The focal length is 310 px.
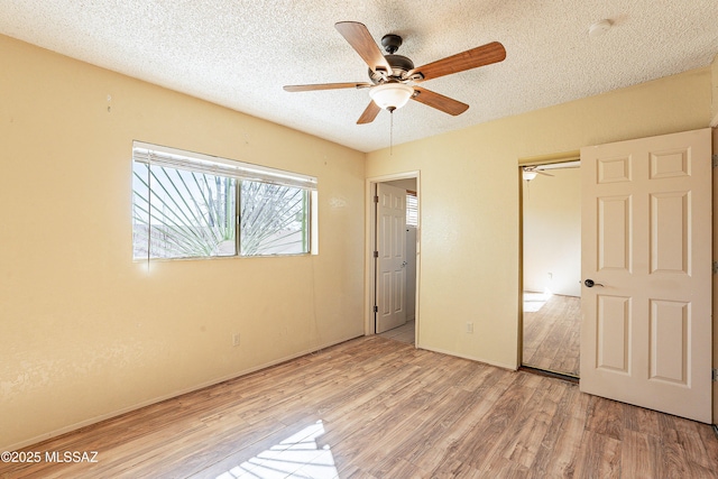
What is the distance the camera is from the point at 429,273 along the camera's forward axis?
12.8ft

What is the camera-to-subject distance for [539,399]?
8.64ft

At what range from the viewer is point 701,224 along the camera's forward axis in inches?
89.8

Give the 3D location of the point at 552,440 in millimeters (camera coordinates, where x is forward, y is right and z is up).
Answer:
(2098, 1302, -1351)

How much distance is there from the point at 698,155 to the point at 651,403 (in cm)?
192

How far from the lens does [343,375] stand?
315 cm

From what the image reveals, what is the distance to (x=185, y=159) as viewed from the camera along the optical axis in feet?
9.08

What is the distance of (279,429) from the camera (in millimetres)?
2238

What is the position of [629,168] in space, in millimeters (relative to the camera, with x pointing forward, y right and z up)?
(2545, 2211, 577)

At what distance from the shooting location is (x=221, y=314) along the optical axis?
2.97 meters

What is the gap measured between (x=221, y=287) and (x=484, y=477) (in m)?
2.52

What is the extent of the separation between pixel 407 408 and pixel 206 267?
2142 mm

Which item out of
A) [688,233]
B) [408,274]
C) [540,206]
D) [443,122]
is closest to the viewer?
[688,233]

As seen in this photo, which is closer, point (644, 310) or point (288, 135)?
point (644, 310)

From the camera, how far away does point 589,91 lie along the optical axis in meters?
2.69

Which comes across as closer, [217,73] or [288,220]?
[217,73]

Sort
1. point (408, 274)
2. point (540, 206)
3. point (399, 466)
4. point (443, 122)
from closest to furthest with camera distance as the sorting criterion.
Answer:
1. point (399, 466)
2. point (443, 122)
3. point (540, 206)
4. point (408, 274)

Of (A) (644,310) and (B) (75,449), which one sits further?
(A) (644,310)

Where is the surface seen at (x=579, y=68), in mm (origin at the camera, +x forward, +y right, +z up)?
(2332, 1649, 1275)

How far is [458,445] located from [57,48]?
147 inches

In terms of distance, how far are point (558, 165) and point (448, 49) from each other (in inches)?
74.1

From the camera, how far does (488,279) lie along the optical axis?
343 centimetres

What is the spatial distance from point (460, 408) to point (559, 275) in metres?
3.00
